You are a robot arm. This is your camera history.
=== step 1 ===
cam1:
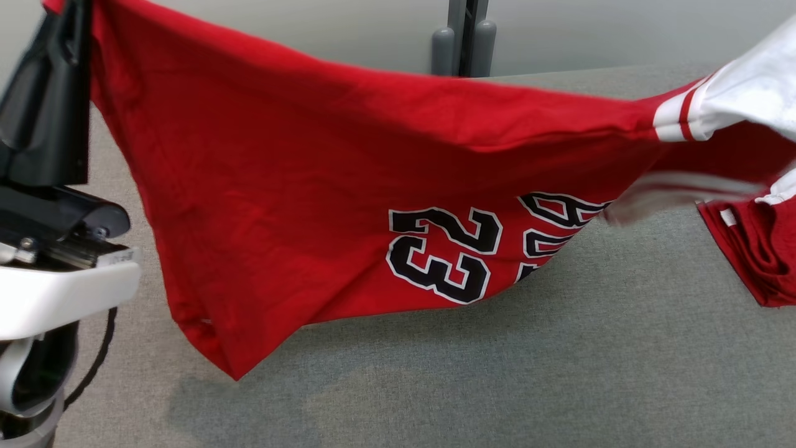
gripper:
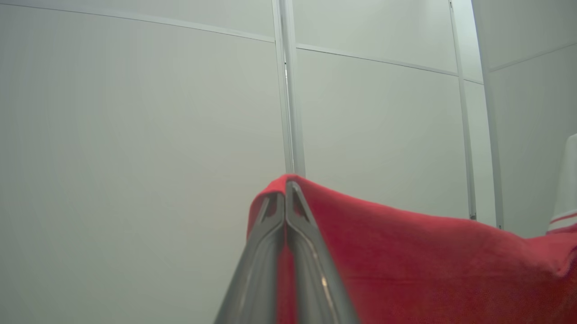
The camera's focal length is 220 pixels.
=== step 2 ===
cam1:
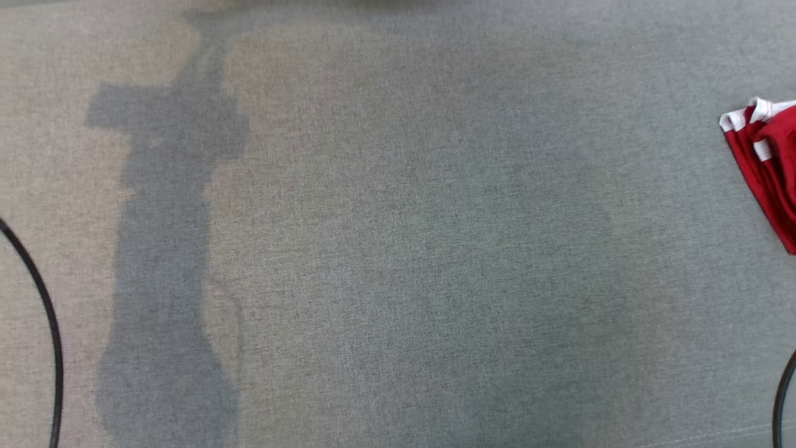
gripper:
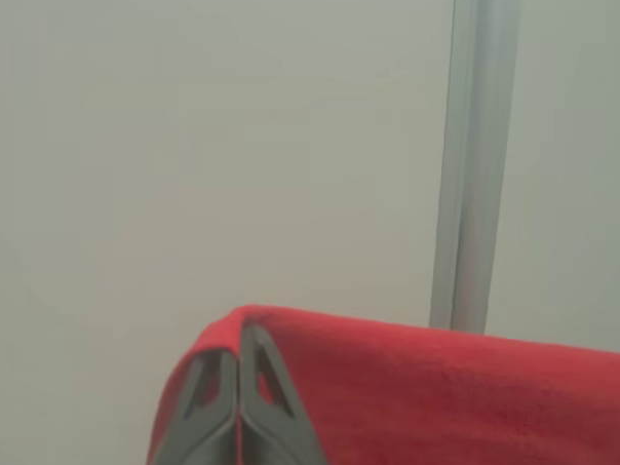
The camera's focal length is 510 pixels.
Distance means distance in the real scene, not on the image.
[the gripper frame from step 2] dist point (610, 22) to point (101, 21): 46.9cm
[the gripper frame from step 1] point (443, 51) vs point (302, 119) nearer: point (302, 119)
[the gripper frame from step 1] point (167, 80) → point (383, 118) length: 77.1cm
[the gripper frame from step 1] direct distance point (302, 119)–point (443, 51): 88.2cm
